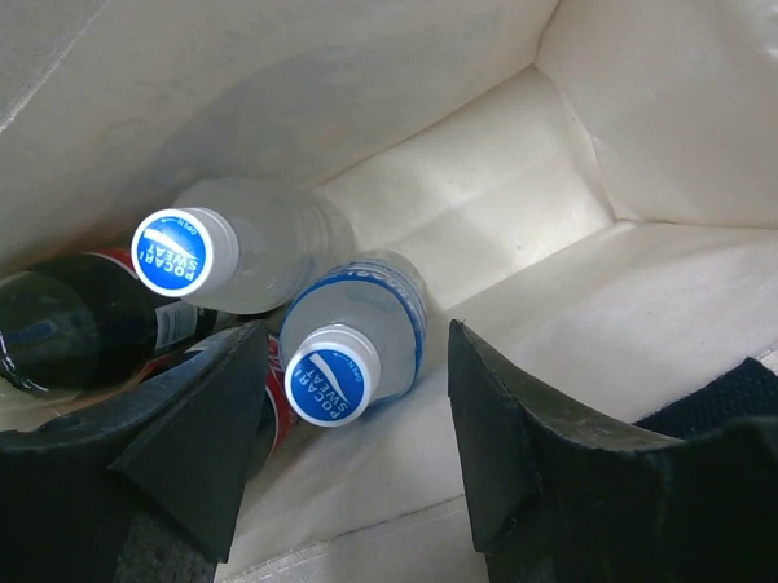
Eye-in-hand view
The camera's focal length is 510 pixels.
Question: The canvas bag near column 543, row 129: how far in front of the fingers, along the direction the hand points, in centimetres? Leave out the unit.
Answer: 21.5

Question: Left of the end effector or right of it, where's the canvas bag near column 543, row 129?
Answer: right

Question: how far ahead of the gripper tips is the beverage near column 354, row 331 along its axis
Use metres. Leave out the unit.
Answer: 0.017

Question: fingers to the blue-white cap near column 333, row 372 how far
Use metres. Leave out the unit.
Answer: 0.024

